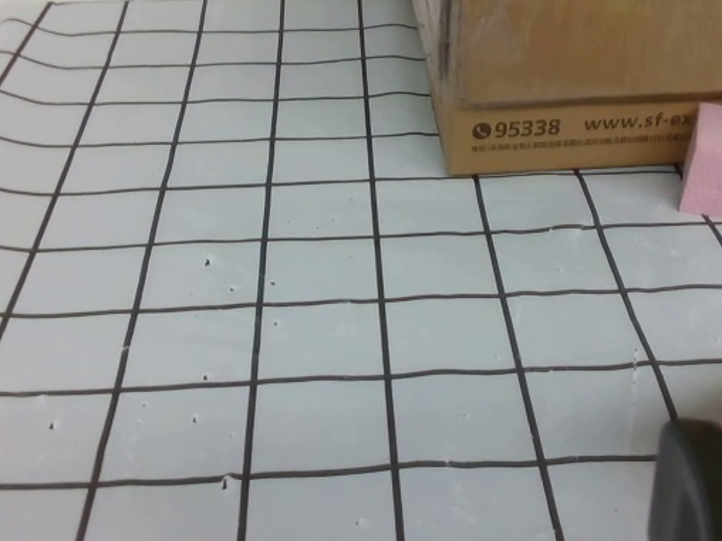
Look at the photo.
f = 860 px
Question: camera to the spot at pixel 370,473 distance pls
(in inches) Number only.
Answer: 11.0

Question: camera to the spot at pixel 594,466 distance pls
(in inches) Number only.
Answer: 10.9

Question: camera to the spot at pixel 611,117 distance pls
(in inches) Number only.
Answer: 14.9

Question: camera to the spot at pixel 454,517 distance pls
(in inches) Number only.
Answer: 10.4

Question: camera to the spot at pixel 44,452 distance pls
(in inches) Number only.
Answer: 11.4

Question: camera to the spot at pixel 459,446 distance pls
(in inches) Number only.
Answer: 11.2

